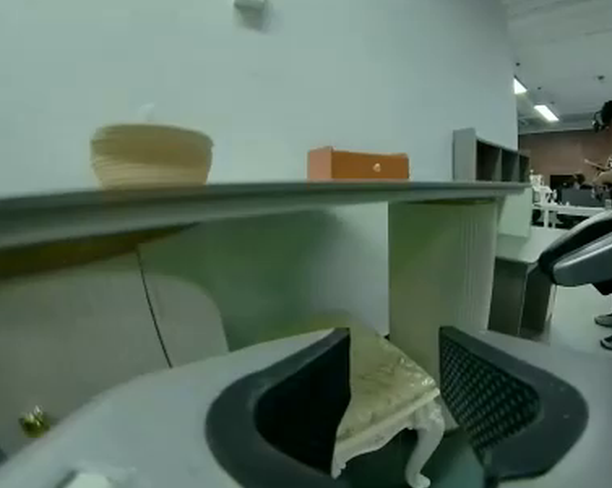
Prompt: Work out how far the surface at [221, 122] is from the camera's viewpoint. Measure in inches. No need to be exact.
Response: 26 in.

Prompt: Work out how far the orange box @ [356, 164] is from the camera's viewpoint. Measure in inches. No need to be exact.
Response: 21 in.

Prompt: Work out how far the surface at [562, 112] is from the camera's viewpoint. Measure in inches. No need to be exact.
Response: 112 in.

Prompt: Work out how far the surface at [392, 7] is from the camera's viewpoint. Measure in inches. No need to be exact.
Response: 28 in.

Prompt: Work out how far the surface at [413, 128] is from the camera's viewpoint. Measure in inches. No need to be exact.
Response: 35 in.

